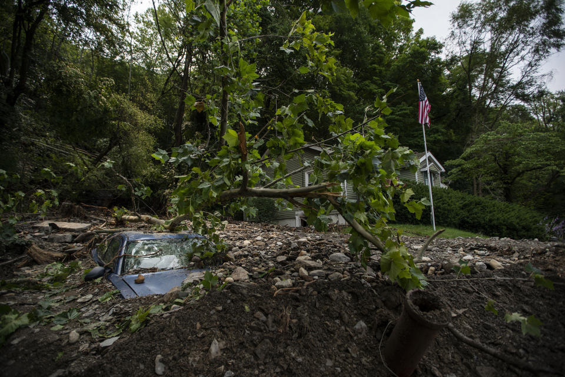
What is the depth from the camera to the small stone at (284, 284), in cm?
250.0
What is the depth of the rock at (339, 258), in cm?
323.8
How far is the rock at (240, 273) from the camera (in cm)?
282.8
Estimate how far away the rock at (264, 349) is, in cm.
184.2
